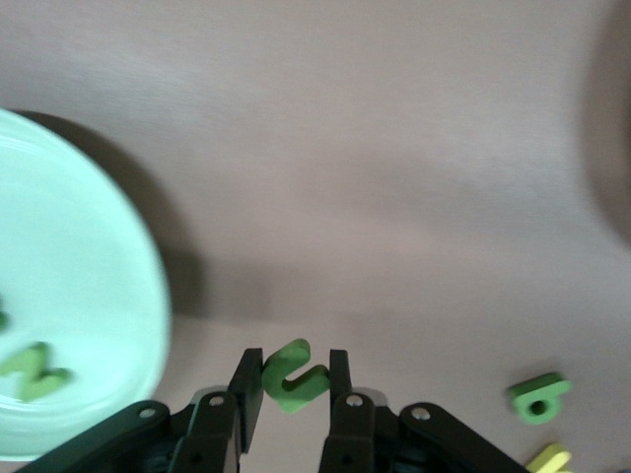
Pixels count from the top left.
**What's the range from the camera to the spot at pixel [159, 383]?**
approx. 23.5 cm

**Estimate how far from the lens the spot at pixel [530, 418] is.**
approx. 22.6 cm

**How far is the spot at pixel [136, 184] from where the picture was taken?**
approx. 20.5 cm

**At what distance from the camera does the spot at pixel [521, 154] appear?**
approx. 19.6 cm

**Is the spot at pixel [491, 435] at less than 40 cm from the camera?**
yes

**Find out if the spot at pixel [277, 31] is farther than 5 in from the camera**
yes

